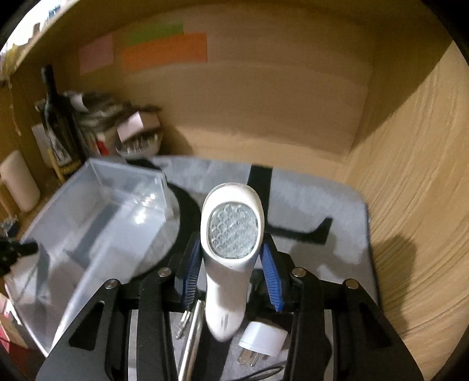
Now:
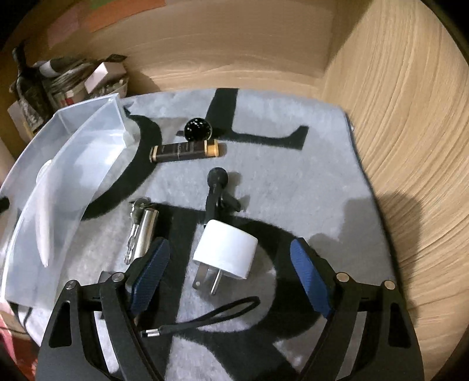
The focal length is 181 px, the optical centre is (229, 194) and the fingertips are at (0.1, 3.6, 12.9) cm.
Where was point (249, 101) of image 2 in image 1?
[283, 186]
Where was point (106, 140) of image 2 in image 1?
[146, 210]
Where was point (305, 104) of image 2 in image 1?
[333, 194]
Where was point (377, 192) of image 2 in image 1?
[380, 281]
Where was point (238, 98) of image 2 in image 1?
[272, 181]
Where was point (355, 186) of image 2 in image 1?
[364, 277]
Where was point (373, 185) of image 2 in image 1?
[379, 276]
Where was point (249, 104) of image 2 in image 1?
[283, 189]
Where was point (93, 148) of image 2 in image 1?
[131, 215]
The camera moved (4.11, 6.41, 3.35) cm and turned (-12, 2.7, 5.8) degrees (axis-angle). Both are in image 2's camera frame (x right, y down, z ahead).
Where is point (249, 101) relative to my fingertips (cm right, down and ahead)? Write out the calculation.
Same point in image 1: (283, 186)
Lens distortion: too large to triangulate
Estimated depth: about 26.4 cm
Right of the camera: about 3.3 cm
Down from the camera: about -14.9 cm
From the fingertips = (right, down, depth) - fingertips = (3.3, -14.9, 26.4) - (0.1, 3.6, 12.9) = (3.2, -18.5, 13.5) cm
Between the fingers? no
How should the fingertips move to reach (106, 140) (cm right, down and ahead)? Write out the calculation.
Same point in image 1: (146, 210)
Lens distortion: too large to triangulate
Estimated depth: about 21.8 cm
Right of the camera: about -18.5 cm
Down from the camera: about -8.1 cm
From the fingertips = (right, down, depth) - fingertips = (-18.5, -8.1, 21.8) - (0.1, 3.6, 12.9) = (-18.6, -11.7, 8.9) cm
Between the fingers? no
